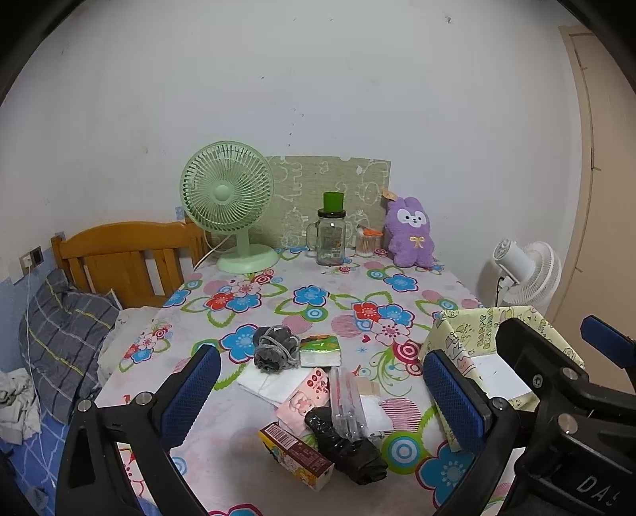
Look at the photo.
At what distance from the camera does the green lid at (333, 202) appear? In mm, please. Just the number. 585
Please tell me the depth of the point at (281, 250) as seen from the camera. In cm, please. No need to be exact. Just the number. 74
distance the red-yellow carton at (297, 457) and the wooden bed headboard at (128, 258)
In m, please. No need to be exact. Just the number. 0.92
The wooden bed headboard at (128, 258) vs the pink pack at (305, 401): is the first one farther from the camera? Yes.
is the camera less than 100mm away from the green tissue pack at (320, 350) No.
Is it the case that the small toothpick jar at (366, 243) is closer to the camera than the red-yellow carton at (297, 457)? No.
